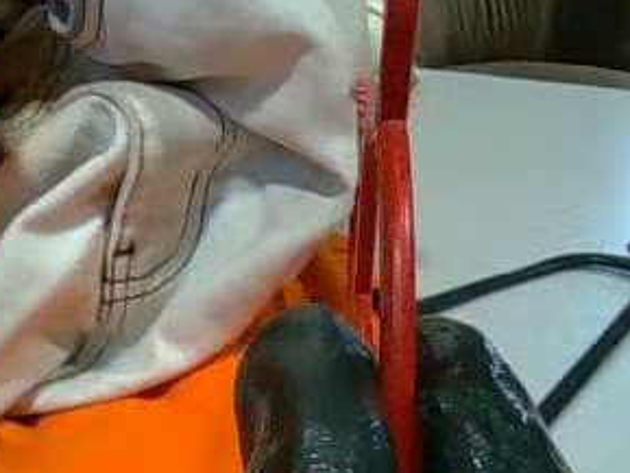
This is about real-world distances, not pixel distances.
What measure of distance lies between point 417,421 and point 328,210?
6.69 inches

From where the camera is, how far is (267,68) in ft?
0.781

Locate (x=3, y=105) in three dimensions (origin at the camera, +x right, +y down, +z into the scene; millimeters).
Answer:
(-94, -39, 267)

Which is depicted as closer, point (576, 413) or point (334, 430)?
point (334, 430)

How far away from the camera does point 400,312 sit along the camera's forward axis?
0.081 m

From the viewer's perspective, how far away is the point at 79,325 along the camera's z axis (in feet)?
0.772

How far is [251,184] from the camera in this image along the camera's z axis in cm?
25.2

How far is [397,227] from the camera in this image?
0.087 m

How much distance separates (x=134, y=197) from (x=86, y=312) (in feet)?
0.113

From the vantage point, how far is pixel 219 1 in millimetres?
227

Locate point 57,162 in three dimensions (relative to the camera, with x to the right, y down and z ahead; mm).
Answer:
(-68, -20, 233)

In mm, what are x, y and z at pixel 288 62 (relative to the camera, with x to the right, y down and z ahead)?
(-7, -46, 237)

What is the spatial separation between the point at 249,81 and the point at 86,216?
0.057 meters

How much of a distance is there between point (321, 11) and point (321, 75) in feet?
0.053

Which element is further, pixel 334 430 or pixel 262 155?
pixel 262 155

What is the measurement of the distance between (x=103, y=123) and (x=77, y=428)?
0.080 meters

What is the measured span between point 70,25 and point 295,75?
6.1 centimetres

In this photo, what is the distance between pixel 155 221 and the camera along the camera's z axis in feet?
0.784

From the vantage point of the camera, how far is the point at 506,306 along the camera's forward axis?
349mm

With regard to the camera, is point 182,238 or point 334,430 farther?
point 182,238

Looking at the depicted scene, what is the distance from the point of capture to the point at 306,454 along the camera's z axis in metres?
0.067
